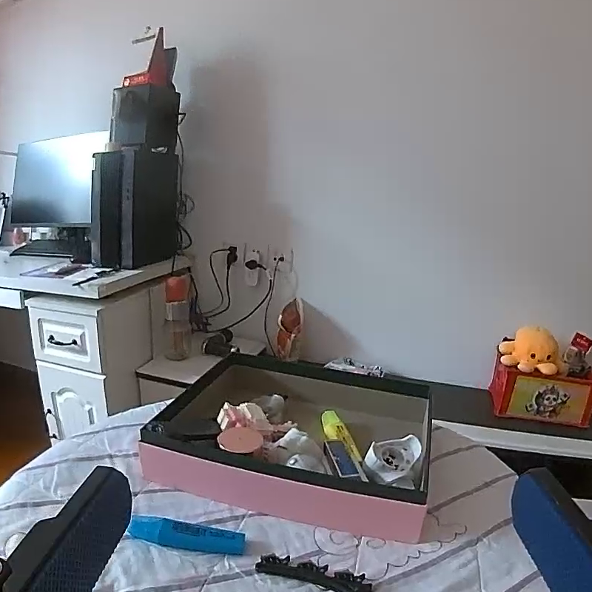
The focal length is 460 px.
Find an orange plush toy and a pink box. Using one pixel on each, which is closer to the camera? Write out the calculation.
Orange plush toy: pixel (534, 348), depth ≈ 121.2 cm
Pink box: pixel (378, 408), depth ≈ 59.0 cm
Compare the depths: 59.0 < 121.2
Closer: pink box
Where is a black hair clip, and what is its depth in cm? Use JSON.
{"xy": [349, 585], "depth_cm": 31.4}
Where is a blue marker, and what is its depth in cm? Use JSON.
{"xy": [164, 532], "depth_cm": 34.1}
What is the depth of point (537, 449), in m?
1.11
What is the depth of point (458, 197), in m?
1.32
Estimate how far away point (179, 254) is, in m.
1.53
